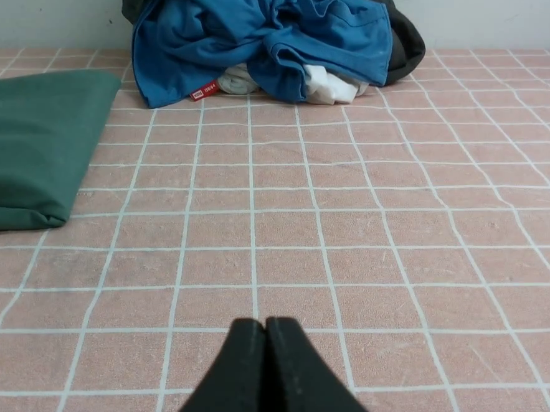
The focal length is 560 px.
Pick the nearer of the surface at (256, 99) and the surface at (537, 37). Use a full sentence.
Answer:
Checking the surface at (256, 99) against the surface at (537, 37), the one with less depth is the surface at (256, 99).
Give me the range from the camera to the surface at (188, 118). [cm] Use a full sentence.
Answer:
The surface at (188, 118) lies at roughly 55.3 cm from the camera.
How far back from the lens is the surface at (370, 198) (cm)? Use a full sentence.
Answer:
The picture puts the surface at (370, 198) at a depth of 44.2 cm.
